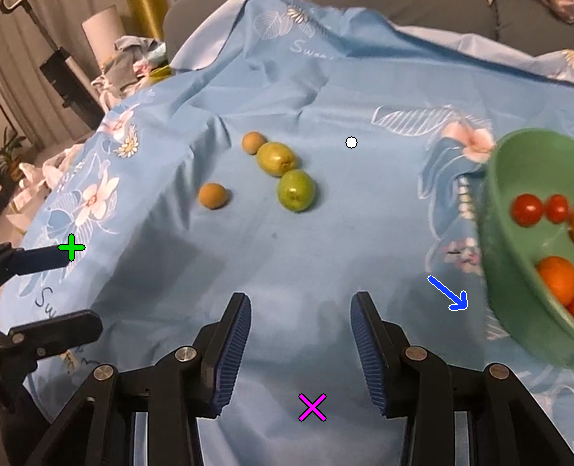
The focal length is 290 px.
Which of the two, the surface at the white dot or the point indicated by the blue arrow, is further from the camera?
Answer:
surface at the white dot
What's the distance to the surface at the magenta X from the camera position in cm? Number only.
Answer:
14.7
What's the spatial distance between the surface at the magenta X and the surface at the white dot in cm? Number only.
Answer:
25.3
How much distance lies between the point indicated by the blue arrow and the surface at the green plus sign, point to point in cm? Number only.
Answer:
40.6
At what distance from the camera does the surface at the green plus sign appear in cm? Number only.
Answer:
28.7
